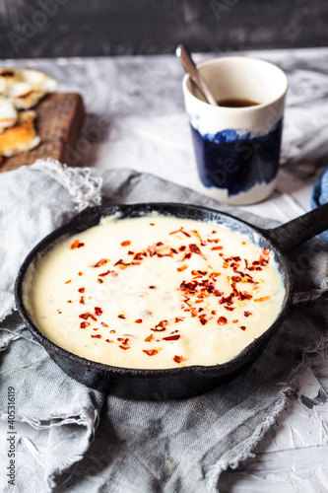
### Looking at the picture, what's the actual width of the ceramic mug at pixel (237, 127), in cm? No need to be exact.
7 centimeters

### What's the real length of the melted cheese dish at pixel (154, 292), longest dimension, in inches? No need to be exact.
7 inches

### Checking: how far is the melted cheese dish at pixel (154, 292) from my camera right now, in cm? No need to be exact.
60 centimeters

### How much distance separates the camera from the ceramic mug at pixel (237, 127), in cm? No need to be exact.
68 centimeters

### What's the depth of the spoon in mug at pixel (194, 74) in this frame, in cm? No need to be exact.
71 centimeters

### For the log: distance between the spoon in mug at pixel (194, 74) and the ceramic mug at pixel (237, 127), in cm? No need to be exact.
6 centimeters

